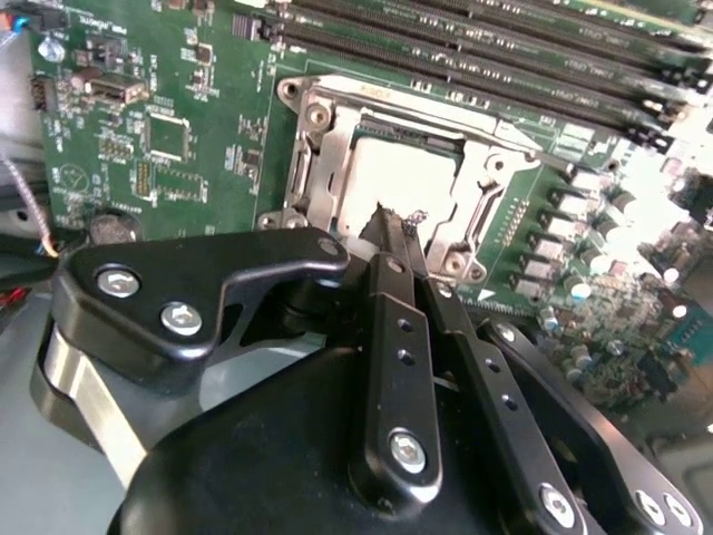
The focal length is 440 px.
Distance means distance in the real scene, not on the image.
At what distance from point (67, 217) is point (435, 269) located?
0.166 meters

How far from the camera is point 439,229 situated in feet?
0.592

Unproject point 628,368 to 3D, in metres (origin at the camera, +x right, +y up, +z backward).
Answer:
(0.140, -0.053, -0.223)

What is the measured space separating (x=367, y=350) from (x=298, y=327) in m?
0.029

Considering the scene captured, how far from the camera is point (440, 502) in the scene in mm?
66

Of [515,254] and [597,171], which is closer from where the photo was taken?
[597,171]

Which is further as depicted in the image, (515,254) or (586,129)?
(515,254)

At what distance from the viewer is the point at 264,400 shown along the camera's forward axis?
0.069 m

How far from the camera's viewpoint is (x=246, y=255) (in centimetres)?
9.4

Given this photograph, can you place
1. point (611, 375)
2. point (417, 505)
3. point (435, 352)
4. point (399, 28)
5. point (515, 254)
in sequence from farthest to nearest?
point (611, 375)
point (515, 254)
point (399, 28)
point (435, 352)
point (417, 505)

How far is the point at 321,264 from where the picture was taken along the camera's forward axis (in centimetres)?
10.5

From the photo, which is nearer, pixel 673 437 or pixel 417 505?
pixel 417 505

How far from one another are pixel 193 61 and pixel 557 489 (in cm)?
16.8

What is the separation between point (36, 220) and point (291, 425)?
16.3 cm

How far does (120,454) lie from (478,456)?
2.30 inches

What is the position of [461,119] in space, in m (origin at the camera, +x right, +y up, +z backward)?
(0.039, 0.054, -0.162)

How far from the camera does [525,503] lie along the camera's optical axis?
64 mm

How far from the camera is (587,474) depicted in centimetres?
9.0

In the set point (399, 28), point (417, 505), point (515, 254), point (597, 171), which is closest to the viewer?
point (417, 505)

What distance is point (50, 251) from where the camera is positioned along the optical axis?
0.598 feet

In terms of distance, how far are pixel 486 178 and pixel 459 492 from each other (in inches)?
5.07

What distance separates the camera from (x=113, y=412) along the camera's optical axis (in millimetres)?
67

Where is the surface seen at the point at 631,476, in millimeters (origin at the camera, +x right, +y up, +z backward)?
(54, -41, -85)
